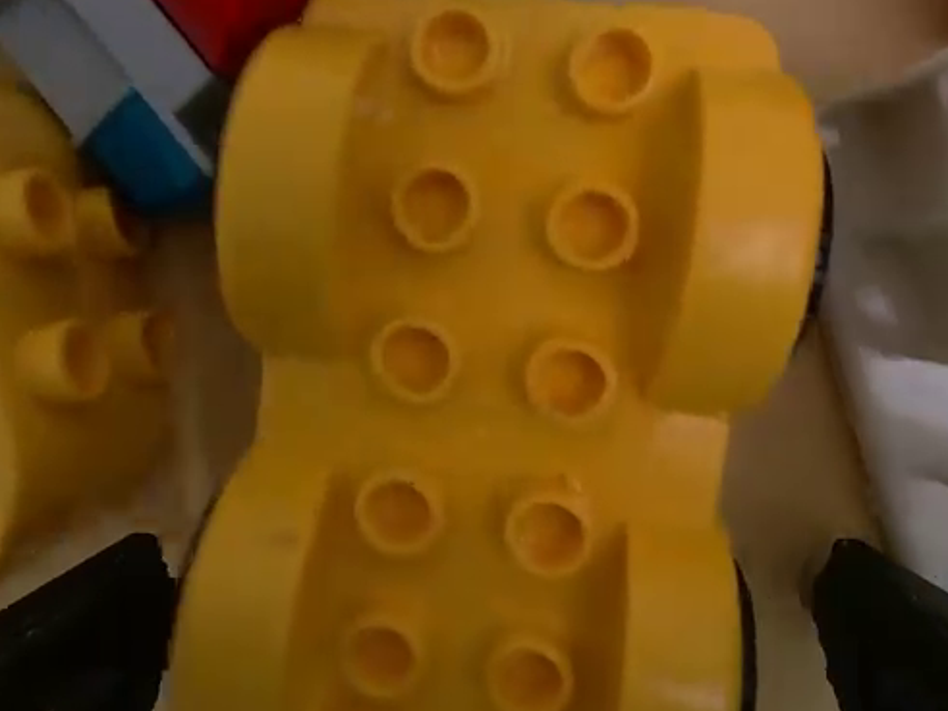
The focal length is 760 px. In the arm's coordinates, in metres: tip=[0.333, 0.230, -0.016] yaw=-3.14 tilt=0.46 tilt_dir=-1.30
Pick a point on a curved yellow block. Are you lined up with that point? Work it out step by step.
Curved yellow block: at (0, 416)
Where the gripper would land: (491, 580)
Error right in the picture: about -0.045 m
Error up in the picture: about 0.024 m
Picture right, in the arm's axes = (cos(yaw), sin(yaw)) = (cos(-3.14), sin(-3.14)) = (-1.000, -0.002)
Picture up, in the arm's axes = (-sin(yaw), cos(yaw)) = (0.002, -1.000)
Move = error right * picture right + error up * picture up = -0.045 * (-1.000, -0.002) + 0.024 * (0.002, -1.000) = (0.045, -0.024) m
New position = tip + move = (0.333, 0.230) + (0.045, -0.024) = (0.378, 0.206) m
Distance to move = sqrt(0.045^2 + (-0.024)^2) = 0.051 m
Lined up (within 0.02 m)? 0.051 >= 0.02, so no
